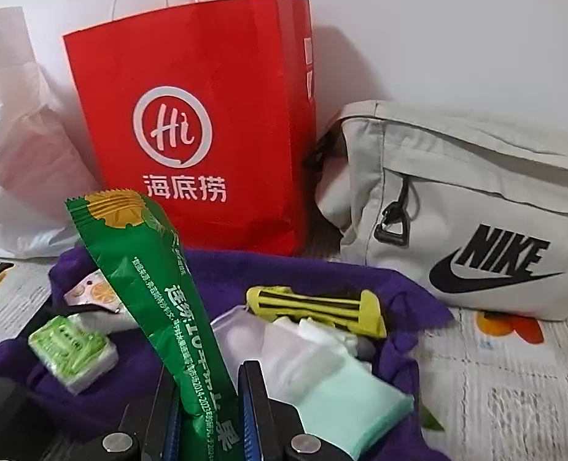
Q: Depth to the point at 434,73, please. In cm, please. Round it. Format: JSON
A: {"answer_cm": 38}
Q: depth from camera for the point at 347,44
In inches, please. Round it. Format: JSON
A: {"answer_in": 15}
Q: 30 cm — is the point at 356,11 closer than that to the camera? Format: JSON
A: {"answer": false}
